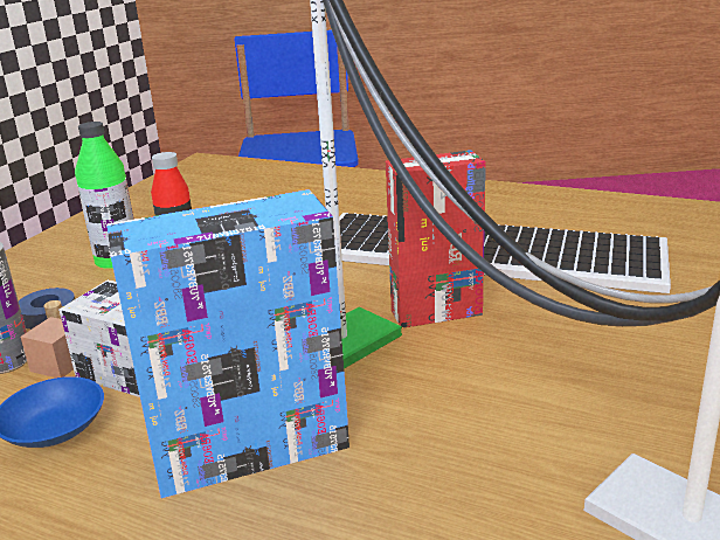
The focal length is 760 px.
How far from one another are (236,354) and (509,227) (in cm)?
53.4

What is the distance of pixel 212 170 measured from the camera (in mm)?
1340

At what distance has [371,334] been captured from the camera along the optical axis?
78.3 cm

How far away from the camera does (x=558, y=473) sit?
1.998 feet

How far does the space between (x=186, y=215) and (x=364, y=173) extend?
0.736 metres

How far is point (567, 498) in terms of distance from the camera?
58.5cm

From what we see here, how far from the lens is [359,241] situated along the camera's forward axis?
989mm

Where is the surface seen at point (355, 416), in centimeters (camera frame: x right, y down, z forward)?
(-0.4, 13.2, 68.7)

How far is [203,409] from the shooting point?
58.3cm

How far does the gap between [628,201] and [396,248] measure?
1.592ft

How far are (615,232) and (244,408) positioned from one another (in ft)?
2.040

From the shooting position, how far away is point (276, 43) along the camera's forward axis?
285.0cm

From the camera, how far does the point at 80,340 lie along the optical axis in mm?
734

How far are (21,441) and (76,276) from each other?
37.3 cm

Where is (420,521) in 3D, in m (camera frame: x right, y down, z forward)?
(0.045, 0.187, 0.570)

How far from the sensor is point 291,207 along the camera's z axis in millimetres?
571

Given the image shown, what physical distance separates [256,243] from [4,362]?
385 millimetres

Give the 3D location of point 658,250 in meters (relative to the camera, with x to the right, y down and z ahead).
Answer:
(0.359, -0.024, 0.920)
